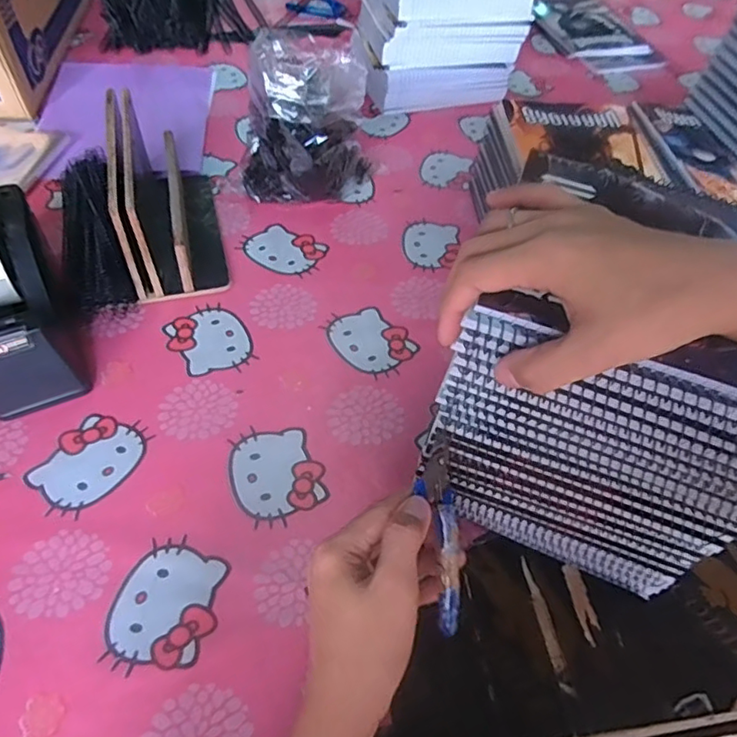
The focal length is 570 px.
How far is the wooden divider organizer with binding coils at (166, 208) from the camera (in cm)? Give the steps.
Edges: (129, 90), (170, 297)
Physical size ≈ 21.9 cm
Size in pixels = √((170 - 129)² + (297 - 90)²) = 211 px
Depth = focal length × physical size / size in pixels = 570 × 21.9 / 211 = 59.2 cm
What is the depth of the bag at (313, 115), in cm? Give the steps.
Edges: (305, 36), (304, 202)
Physical size ≈ 19.2 cm
Size in pixels = √((305 - 304)² + (202 - 36)²) = 166 px
Depth = focal length × physical size / size in pixels = 570 × 19.2 / 166 = 65.9 cm
